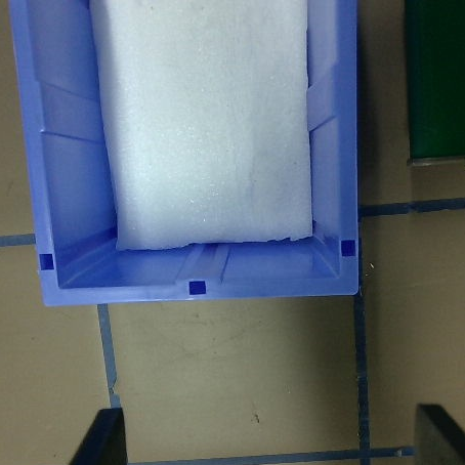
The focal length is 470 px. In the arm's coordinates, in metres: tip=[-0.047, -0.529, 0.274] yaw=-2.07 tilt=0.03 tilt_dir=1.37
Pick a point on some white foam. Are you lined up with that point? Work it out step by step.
White foam: at (204, 81)
Where the gripper would land: (253, 272)
Gap right in the image ≈ -0.038 m
Gap up in the image ≈ 0.163 m
Image right, in the arm's axes = (cos(yaw), sin(yaw)) = (cos(-2.07), sin(-2.07)) = (-0.479, -0.878)
Image up, in the arm's axes = (-sin(yaw), cos(yaw)) = (0.878, -0.479)
Move = gap right × image right + gap up × image up = -0.038 × (-0.479, -0.878) + 0.163 × (0.878, -0.479) = (0.161, -0.045) m
New position = tip + move = (-0.047, -0.529) + (0.161, -0.045) = (0.114, -0.574) m
Distance to move = √(0.161² + (-0.045)²) = 0.167 m
Lined up (within 0.02 m)? 0.167 ≥ 0.02, so no
